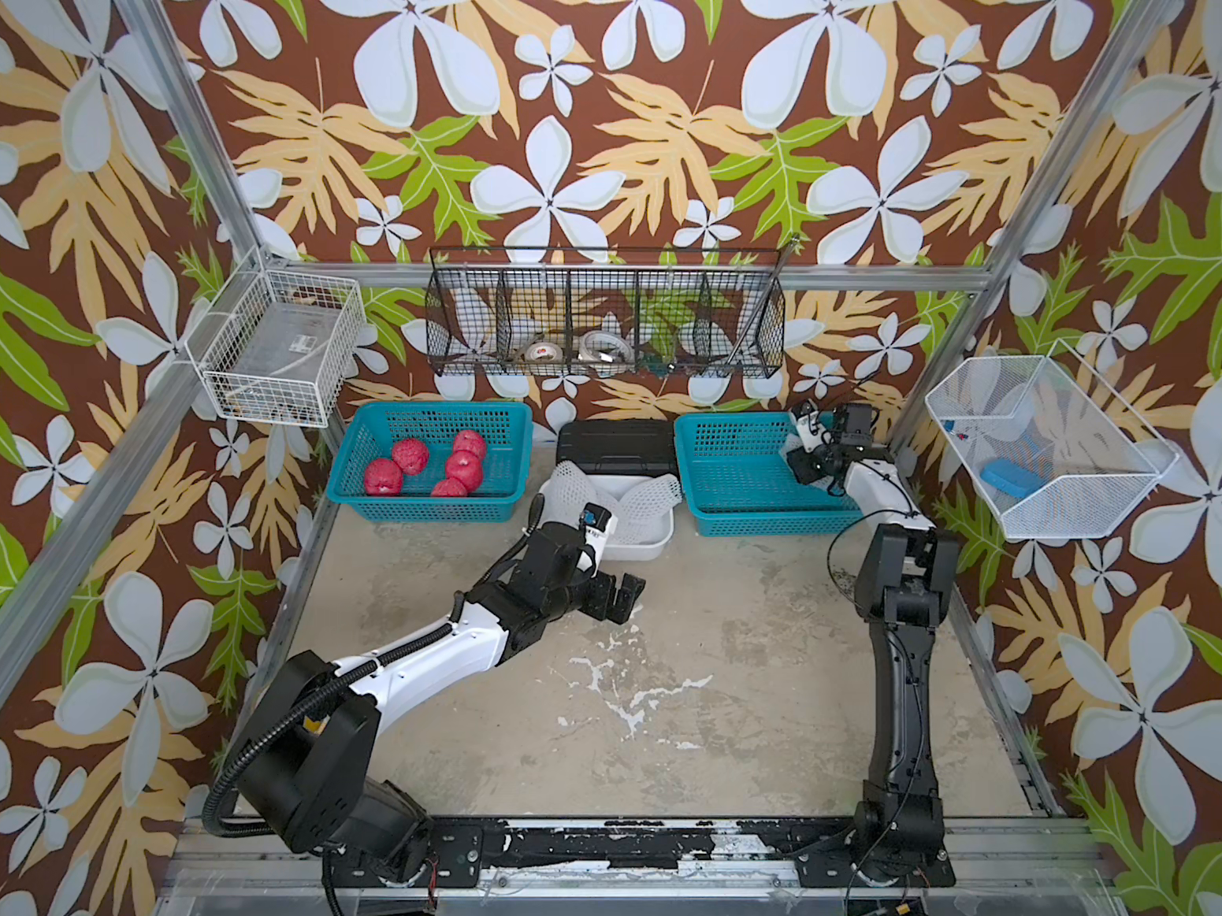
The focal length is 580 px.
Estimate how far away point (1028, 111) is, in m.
0.787
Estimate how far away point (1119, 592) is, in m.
0.727
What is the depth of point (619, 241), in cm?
92.5
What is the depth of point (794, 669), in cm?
92.9
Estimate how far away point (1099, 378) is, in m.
0.753
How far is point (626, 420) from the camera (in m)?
1.220
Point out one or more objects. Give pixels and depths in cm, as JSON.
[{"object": "white wire basket", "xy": [1041, 440], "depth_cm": 85.5}, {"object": "white wire basket", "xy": [275, 349], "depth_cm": 86.6}, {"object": "tape roll in wire basket", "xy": [537, 351], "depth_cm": 97.8}, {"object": "white item in wire basket", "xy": [592, 343], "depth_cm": 100.8}, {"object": "blue object in basket", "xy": [1012, 477], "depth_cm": 81.8}]
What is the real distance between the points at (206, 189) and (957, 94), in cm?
104.7
